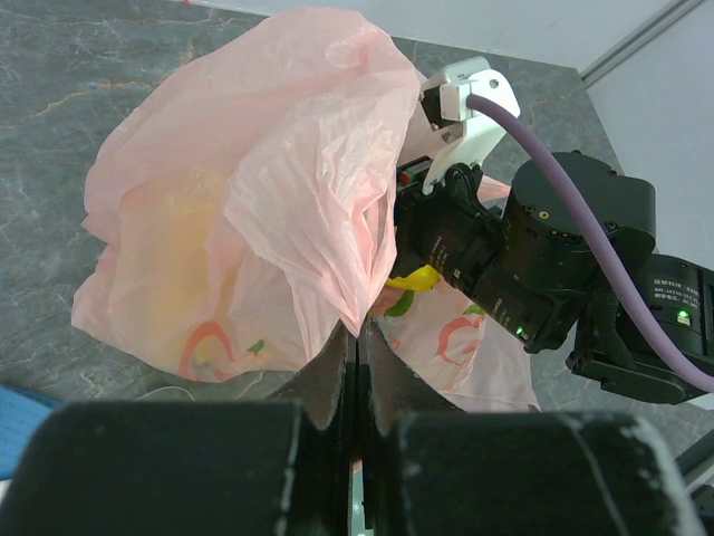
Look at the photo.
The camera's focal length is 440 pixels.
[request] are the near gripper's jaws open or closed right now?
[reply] closed, or nearly so
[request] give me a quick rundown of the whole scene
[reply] A dark gripper at the bottom of the view has hold of a thin pink plastic bag over a grey marble-look surface. A second black robot arm with a white end part and a purple cable reaches in from the right, next to something yellow and green at the bag. Part of a blue object shows at the lower left, and there are pale panels along the top and right.
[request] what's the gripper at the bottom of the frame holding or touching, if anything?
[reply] It's pinching the edge of a thin pale-pink plastic bag.
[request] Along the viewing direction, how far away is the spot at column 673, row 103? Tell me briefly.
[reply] 78.4 centimetres, roughly.
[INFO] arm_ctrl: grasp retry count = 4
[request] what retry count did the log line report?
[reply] The log line reports a grasp retry count of 4.
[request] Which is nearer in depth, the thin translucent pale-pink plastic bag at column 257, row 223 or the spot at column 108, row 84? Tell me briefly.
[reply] The thin translucent pale-pink plastic bag at column 257, row 223 is the nearer one.
